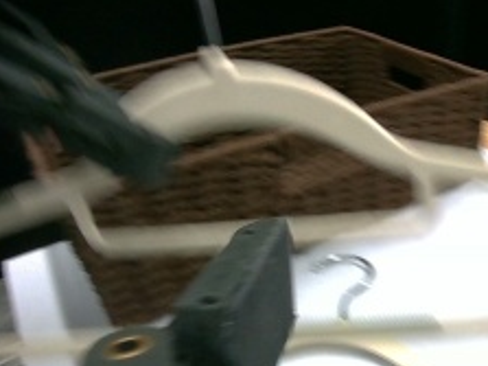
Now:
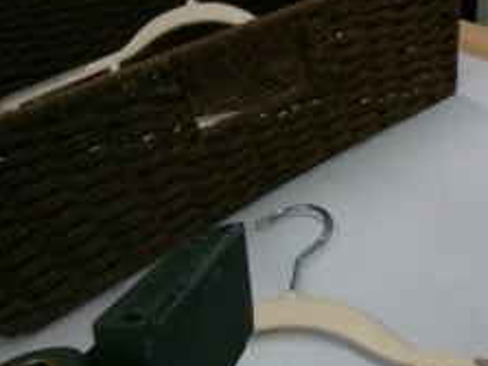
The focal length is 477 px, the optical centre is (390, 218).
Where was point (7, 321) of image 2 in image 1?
[123, 317]
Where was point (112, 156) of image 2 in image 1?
[224, 202]
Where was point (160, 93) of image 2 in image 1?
[266, 160]
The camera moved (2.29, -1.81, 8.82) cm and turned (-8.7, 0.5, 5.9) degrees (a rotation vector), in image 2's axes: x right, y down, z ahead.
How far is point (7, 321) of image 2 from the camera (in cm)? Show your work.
Match in image 1: (123, 317)
Lens distortion: too large to triangulate
Depth ~ 26.6 cm
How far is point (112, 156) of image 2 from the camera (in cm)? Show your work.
Match in image 1: (224, 202)
Lens distortion: small
With the camera's turn undone = (224, 202) rotated by (8.7, -0.5, -5.9) degrees = (212, 146)
Disparity in x = 212 - 112 = 100 px
Pixels from centre = 212 - 390 = -178 px
Depth = (focal length * move right - pixels from centre * move ahead) / disparity = (477 * 2.29 - (-178) * 8.82) / 100 = (1092.33 - (-1569.96)) / 100 = 2662.29 / 100 = 26.6 cm
